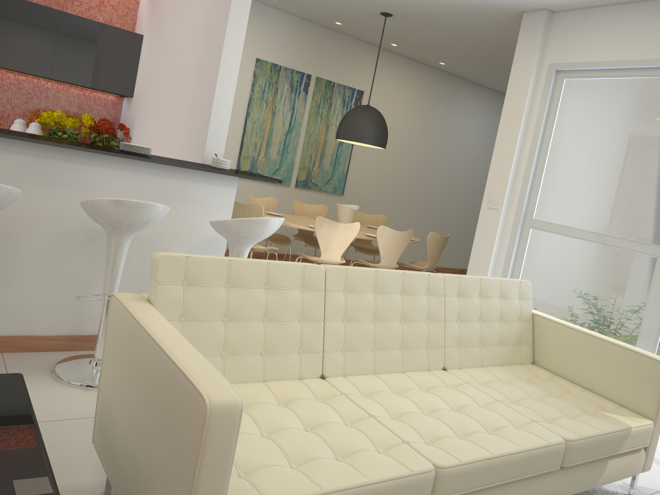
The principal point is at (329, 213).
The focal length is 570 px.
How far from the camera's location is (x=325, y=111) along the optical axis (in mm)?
7781

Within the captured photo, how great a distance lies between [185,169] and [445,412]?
215 centimetres

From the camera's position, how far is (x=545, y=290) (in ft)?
16.8

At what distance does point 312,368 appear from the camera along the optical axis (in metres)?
2.50

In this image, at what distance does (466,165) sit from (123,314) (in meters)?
8.19

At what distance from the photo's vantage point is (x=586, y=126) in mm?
4981

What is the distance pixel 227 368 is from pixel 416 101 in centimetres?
704

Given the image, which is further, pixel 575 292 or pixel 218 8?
pixel 575 292

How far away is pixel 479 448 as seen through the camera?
2148mm

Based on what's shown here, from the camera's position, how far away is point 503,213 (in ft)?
17.8

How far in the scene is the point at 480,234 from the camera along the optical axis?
5.58 metres

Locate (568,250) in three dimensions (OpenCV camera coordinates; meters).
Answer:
(2.09, 0.32, 4.99)

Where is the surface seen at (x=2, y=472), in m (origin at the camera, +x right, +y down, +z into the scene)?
(-0.86, 0.68, 1.49)

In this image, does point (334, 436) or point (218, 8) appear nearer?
point (334, 436)

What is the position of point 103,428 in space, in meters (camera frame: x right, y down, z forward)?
(-0.82, 0.78, 2.07)

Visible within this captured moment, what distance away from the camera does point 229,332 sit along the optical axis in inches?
89.8

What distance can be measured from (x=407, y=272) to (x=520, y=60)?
3.40 metres

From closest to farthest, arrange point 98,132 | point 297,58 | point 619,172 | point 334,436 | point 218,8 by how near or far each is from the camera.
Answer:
point 334,436
point 218,8
point 619,172
point 98,132
point 297,58

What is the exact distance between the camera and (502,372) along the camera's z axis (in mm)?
3131

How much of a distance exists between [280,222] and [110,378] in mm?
1557

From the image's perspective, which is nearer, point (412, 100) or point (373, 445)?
point (373, 445)

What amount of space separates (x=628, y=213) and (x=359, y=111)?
2.95m

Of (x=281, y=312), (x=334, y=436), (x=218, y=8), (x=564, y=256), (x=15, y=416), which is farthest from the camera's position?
(x=564, y=256)
